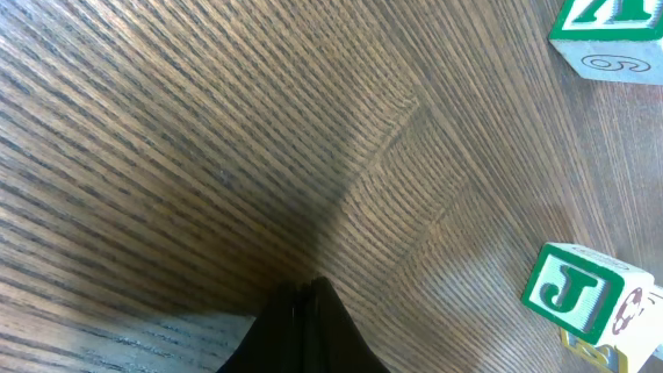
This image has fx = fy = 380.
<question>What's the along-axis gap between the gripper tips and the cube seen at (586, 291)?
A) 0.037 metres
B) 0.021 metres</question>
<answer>A</answer>
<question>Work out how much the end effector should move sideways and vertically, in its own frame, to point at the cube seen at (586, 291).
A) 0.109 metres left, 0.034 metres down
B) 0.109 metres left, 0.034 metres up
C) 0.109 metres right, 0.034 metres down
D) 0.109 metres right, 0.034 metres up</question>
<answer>C</answer>
